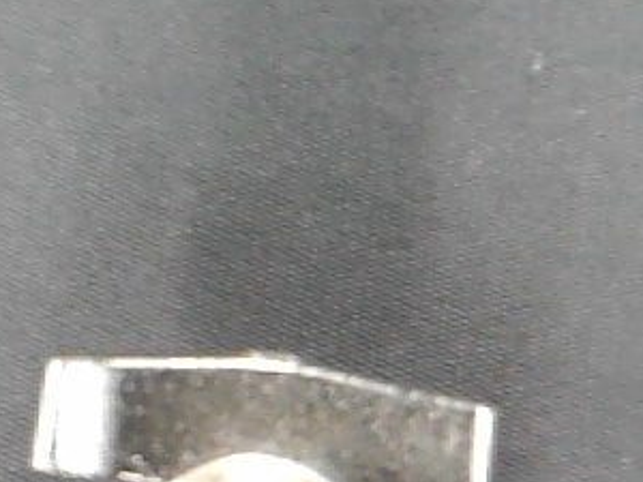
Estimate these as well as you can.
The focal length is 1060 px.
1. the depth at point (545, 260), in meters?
0.273 meters
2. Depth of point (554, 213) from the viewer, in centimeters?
27.6 centimeters
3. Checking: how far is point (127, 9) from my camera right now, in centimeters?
29.3 centimeters
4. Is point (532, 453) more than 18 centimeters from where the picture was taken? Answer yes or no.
yes
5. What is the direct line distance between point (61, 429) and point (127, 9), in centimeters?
20.8 centimeters
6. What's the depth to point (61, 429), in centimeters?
10.5 centimeters
